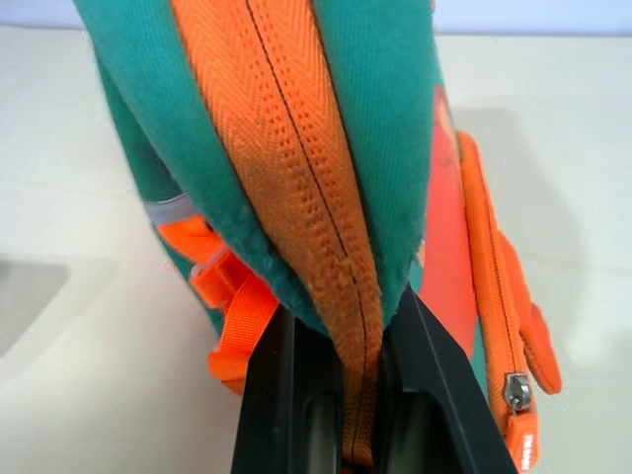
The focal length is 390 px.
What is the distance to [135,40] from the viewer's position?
0.198 ft

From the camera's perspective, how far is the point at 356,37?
61 mm

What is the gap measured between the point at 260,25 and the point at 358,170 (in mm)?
28

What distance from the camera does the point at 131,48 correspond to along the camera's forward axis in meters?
0.06

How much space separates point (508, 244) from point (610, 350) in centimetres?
7.7

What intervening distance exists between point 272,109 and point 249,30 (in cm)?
1.3

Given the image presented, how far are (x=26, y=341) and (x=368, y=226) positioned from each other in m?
0.28

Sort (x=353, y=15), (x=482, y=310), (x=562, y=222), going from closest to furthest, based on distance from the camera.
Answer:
(x=353, y=15), (x=482, y=310), (x=562, y=222)

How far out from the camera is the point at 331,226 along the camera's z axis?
6.1cm

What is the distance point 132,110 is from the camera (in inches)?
2.48

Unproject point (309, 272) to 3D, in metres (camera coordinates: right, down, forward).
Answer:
(0.000, 0.005, 0.060)

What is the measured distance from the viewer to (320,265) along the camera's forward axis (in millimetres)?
60

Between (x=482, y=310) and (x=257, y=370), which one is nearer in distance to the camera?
(x=257, y=370)

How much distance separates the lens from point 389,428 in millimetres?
61

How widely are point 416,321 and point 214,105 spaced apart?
0.160 feet

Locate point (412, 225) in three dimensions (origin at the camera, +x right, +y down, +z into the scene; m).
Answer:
(0.017, -0.002, 0.064)

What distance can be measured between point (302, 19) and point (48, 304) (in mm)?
289

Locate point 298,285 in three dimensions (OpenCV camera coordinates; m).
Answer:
(-0.002, 0.008, 0.063)

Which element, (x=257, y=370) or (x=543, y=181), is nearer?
(x=257, y=370)

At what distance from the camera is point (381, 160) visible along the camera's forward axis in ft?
0.21

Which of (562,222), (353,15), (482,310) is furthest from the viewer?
(562,222)

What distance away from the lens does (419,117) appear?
0.06m

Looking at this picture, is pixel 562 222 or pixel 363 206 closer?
pixel 363 206
